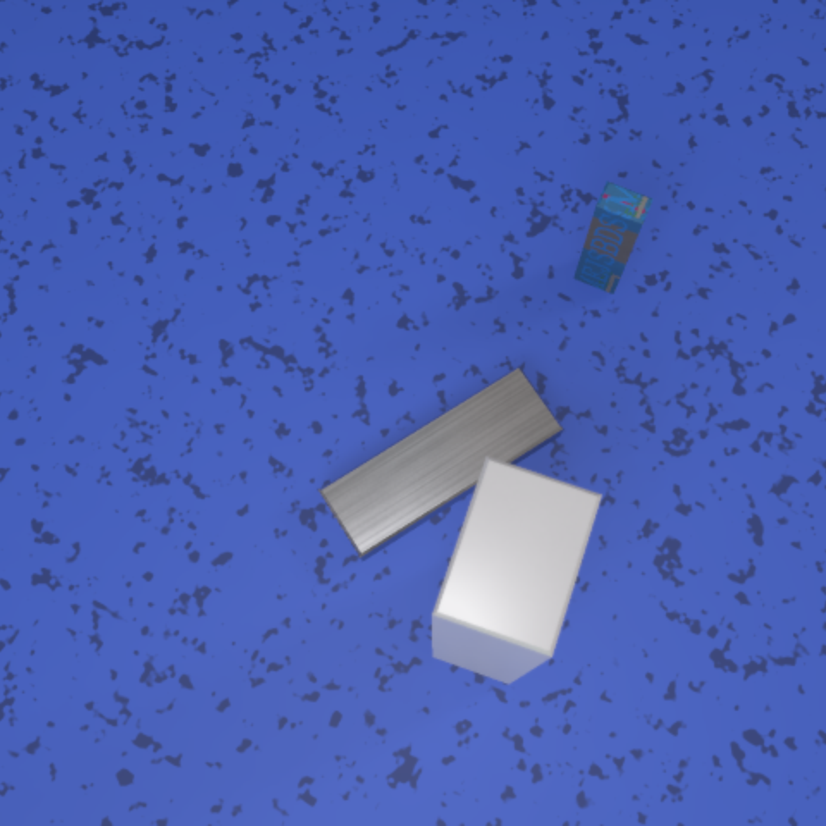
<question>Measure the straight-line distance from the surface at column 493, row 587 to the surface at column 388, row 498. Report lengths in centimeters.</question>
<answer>12.0</answer>
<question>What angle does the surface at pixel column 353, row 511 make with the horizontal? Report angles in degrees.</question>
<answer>0</answer>
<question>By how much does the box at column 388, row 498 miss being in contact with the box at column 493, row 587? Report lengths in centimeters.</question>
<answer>1.5</answer>
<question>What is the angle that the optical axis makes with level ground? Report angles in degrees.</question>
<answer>73</answer>
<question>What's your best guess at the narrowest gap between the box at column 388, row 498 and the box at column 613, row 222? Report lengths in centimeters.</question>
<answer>3.9</answer>
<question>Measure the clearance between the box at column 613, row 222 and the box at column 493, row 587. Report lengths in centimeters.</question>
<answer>9.7</answer>
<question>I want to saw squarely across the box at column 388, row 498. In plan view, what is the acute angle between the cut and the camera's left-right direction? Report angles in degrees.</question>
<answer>61</answer>
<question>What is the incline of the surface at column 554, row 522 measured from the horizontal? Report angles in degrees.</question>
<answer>0</answer>
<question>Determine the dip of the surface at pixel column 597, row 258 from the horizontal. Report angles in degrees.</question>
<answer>90</answer>
